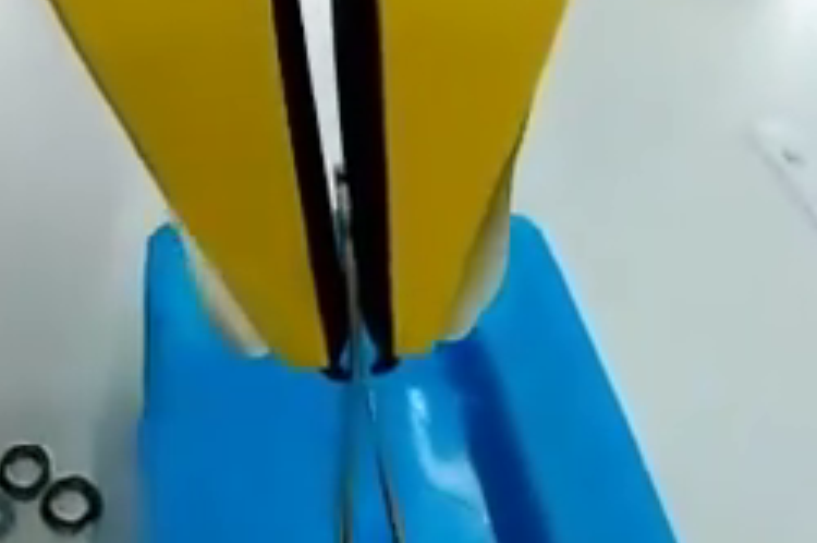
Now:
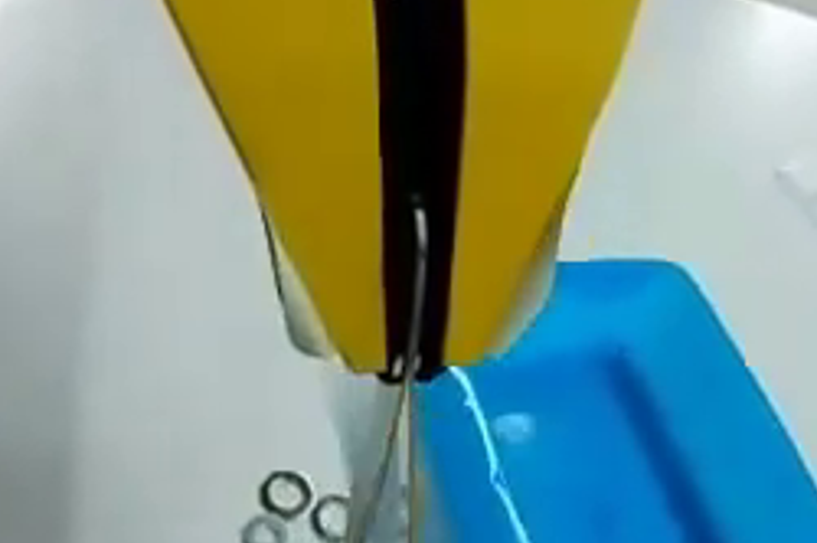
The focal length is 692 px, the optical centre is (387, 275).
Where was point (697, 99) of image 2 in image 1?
[657, 58]
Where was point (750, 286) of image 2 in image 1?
[677, 271]
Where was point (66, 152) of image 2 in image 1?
out of view
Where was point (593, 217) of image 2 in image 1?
hidden
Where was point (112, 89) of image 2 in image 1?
out of view
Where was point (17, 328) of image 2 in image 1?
out of view
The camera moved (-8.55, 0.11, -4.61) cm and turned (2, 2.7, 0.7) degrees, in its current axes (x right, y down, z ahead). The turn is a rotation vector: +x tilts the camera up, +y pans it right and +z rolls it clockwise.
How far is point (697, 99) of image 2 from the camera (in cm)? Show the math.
Same point in image 1: (657, 58)
Lens distortion: too large to triangulate
Estimated depth: about 53.1 cm
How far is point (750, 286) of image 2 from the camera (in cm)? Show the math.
Same point in image 1: (677, 271)
Lens distortion: too large to triangulate
Estimated depth: about 35.9 cm
